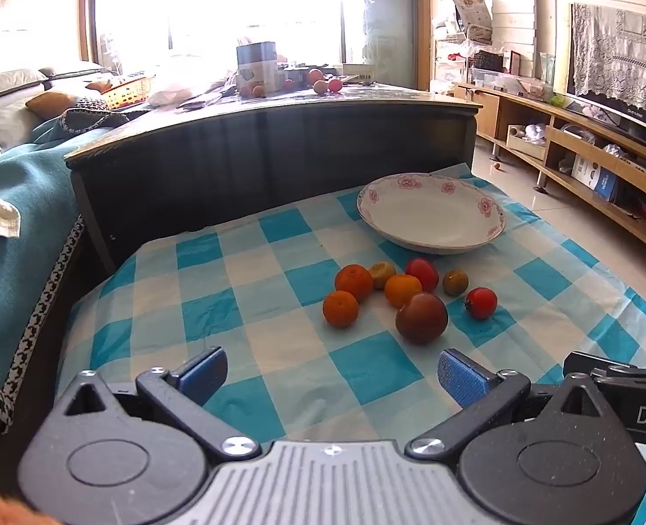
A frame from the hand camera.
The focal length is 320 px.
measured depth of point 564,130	36.8 in
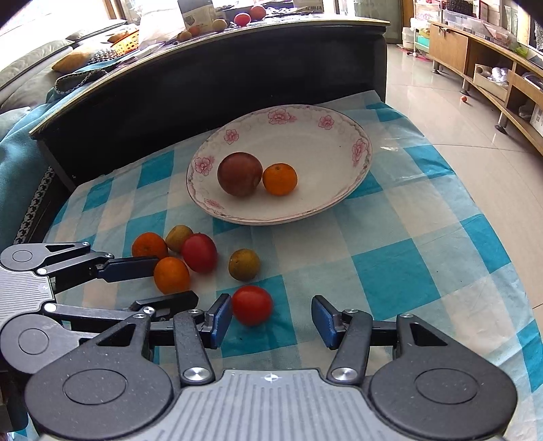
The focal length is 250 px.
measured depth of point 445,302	5.8 in
